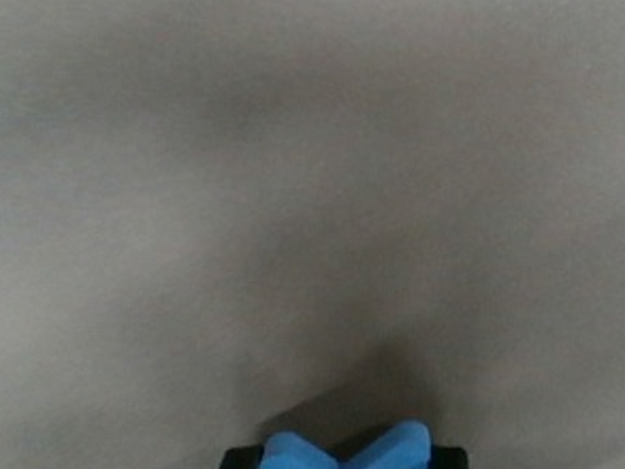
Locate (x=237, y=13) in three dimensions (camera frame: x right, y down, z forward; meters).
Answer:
(-0.012, -0.037, 0.137)

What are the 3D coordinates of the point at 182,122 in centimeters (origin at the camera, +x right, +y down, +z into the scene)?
(-2.2, -1.9, 14.4)

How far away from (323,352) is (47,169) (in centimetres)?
5.9

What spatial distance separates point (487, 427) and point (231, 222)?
2.45 inches

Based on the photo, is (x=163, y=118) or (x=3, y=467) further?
(x=3, y=467)

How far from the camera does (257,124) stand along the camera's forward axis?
143 millimetres

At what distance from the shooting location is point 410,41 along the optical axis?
0.445ft

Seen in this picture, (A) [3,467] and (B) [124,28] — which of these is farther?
(A) [3,467]

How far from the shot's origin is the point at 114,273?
6.05 inches

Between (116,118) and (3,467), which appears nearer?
(116,118)

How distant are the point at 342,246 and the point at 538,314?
38 millimetres

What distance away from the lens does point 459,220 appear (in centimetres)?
14.5

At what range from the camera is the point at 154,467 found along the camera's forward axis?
0.17 meters

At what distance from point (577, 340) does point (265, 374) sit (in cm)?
5.8

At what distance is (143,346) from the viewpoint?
15.8cm

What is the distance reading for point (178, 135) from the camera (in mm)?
144

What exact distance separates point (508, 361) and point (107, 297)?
75mm

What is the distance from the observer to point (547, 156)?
14.0 centimetres

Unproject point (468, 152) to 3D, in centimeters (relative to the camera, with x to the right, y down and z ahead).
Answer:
(2.7, -1.4, 14.1)

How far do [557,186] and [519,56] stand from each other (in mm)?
24

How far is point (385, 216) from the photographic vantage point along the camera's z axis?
14.6cm
